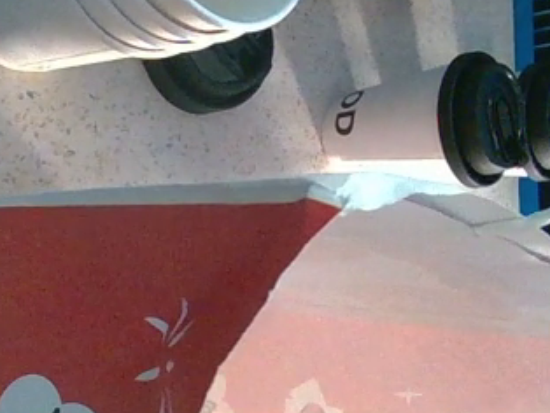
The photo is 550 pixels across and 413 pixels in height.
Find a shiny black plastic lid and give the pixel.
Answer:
[486, 123]

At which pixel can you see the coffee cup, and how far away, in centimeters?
(400, 119), 47.5 centimeters

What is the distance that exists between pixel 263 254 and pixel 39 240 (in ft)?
0.17

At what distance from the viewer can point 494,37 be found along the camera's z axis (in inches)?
29.18

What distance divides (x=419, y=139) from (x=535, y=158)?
0.12 meters

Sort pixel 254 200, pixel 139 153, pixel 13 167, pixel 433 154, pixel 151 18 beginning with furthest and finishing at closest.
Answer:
pixel 433 154, pixel 139 153, pixel 13 167, pixel 151 18, pixel 254 200

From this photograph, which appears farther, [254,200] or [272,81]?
[272,81]

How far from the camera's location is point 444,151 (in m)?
0.45

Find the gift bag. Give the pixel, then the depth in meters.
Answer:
(13,331), 0.122 meters

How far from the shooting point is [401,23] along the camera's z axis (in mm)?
615

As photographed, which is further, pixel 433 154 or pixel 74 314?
pixel 433 154

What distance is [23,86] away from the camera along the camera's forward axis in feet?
1.13

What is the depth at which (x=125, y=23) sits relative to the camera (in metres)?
0.24

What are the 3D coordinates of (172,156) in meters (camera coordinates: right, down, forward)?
(-0.064, -0.031, 0.421)

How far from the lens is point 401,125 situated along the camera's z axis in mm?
474

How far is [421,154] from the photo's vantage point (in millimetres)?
470

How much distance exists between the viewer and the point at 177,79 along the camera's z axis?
402 millimetres

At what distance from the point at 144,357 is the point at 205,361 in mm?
13

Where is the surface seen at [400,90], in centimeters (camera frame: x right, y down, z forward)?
(8.3, -7.9, 48.4)

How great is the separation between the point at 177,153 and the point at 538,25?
0.57 meters
